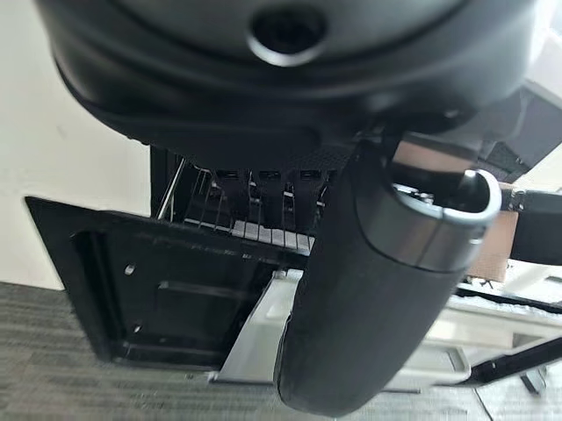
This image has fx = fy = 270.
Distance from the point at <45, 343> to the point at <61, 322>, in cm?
5 centimeters.
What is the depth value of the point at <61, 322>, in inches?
25 inches.
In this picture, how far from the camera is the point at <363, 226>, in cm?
6 centimeters.
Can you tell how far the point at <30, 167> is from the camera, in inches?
17 inches.
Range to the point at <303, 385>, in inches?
4 inches.
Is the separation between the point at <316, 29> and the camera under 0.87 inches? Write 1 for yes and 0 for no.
0
